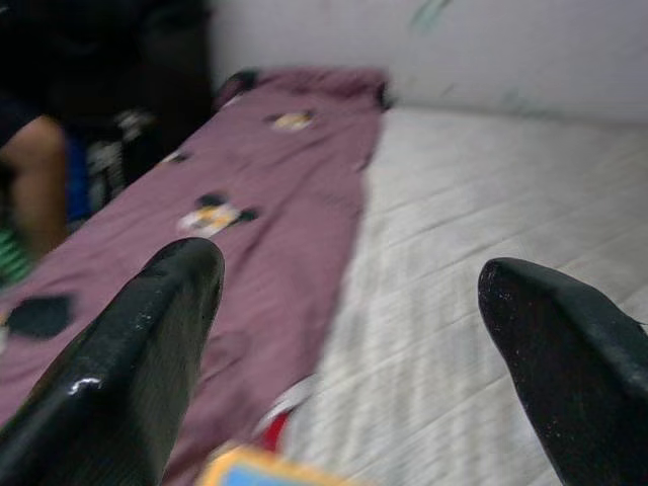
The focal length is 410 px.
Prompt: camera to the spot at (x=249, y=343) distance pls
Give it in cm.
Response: 47.1cm

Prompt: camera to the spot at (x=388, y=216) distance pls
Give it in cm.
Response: 77.8cm

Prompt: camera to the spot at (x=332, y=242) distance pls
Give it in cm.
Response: 66.3cm

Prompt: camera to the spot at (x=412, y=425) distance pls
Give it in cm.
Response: 43.4cm

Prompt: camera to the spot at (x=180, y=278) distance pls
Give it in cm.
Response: 7.6cm

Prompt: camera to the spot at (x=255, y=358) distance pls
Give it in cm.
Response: 45.5cm

